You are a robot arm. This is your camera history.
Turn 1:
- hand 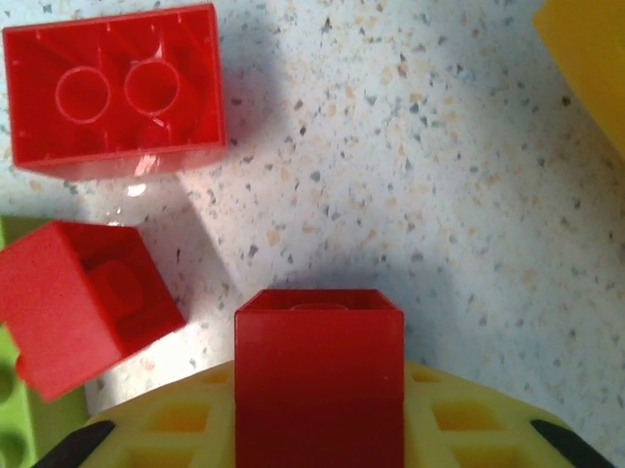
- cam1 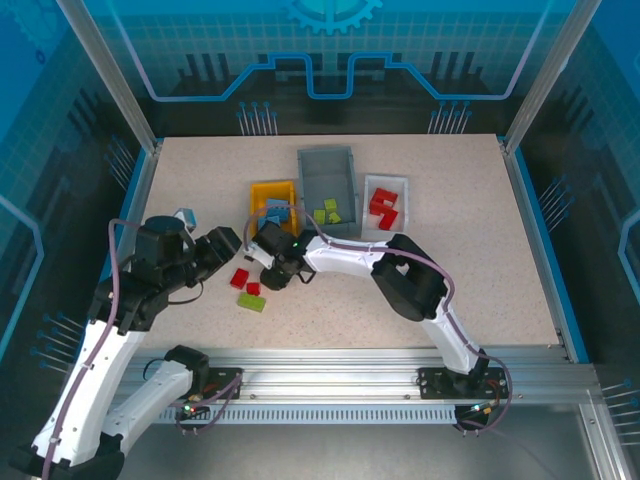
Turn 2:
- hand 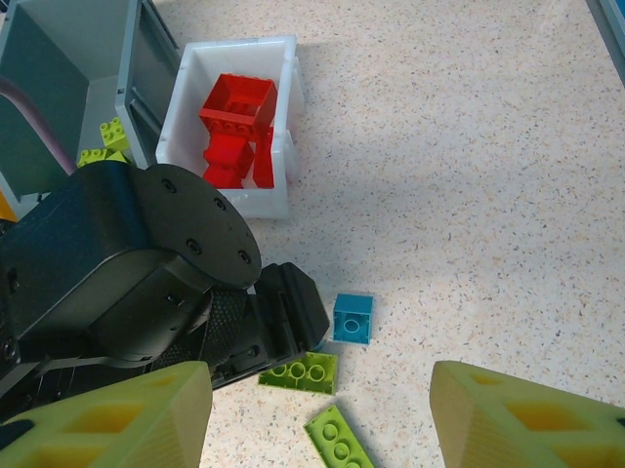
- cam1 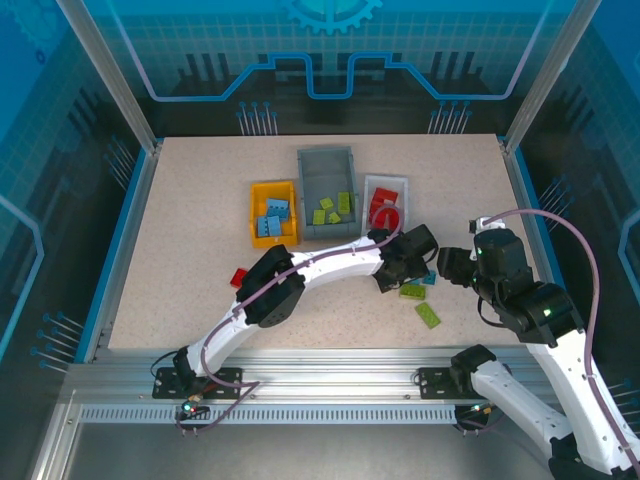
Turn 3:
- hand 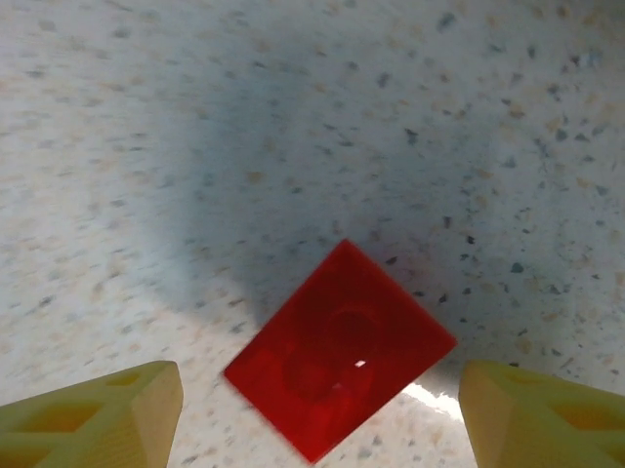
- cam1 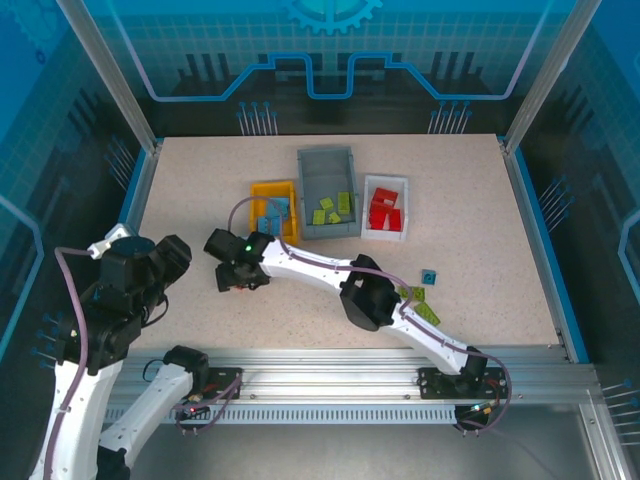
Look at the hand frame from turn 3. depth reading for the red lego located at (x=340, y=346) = 8.4 cm
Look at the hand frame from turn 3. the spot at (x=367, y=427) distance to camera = 11.2 cm
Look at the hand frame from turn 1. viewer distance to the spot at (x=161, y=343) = 10.5 cm
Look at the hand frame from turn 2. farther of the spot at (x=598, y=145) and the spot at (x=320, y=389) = the spot at (x=598, y=145)
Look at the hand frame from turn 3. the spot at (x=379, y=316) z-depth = 8.1 cm
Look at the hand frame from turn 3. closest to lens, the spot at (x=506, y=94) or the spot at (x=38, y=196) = the spot at (x=506, y=94)
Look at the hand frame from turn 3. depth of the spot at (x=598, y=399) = 6.9 cm
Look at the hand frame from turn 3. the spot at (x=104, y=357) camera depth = 13.6 cm
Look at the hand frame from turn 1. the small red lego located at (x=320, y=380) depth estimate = 6.8 cm
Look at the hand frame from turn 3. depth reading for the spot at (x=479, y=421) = 8.4 cm
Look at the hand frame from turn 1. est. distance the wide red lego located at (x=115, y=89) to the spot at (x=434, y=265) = 8.8 cm
